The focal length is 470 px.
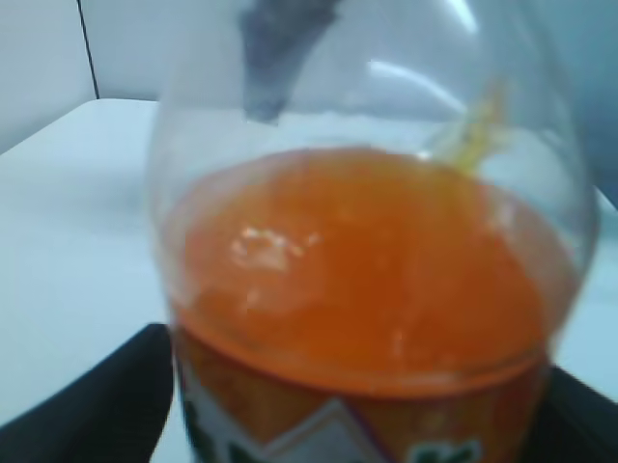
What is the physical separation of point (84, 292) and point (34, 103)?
34.3 centimetres

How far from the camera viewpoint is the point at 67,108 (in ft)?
1.907

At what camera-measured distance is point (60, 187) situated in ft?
1.302

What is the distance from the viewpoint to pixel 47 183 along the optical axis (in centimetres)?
40.3

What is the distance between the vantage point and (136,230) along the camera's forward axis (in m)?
0.344

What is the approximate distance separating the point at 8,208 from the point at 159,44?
0.999 feet

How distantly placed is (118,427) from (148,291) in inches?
8.19

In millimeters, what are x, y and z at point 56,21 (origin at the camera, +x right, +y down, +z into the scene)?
(-290, -223, 550)

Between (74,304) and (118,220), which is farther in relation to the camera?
(118,220)

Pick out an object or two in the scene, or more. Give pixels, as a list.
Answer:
- bottle (368, 290)

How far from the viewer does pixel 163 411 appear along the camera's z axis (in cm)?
11.0

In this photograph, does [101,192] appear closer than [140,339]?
No

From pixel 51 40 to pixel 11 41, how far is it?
59mm

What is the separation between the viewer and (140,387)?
0.097 metres

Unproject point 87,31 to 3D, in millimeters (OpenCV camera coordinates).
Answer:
(-277, -230, 598)

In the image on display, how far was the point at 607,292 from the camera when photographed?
0.300 meters

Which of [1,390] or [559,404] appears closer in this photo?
[559,404]

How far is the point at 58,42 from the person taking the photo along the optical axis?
557mm
